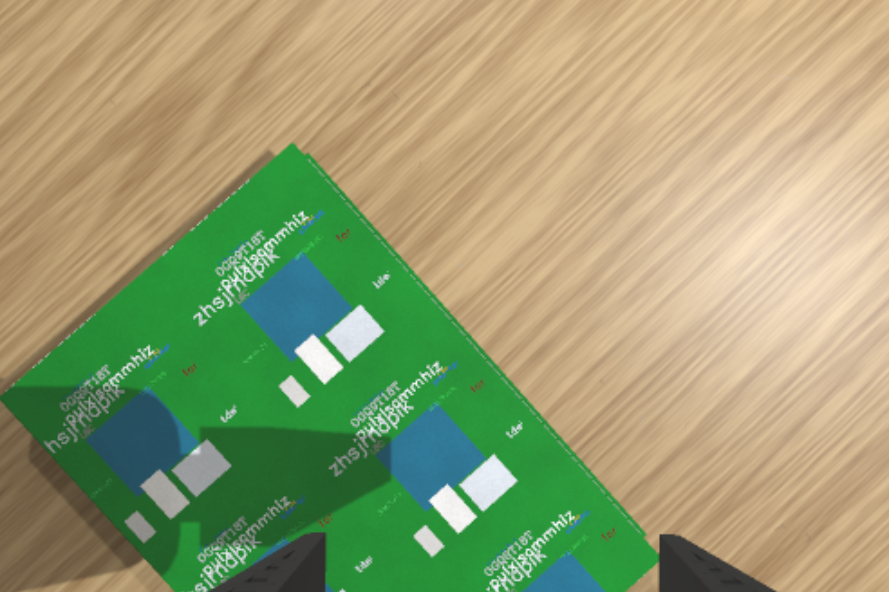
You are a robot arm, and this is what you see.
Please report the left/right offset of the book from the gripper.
left 53 mm
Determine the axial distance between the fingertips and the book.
107 mm
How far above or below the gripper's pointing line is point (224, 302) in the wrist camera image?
up 44 mm
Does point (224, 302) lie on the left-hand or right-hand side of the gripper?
left
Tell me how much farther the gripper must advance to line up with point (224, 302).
107 mm
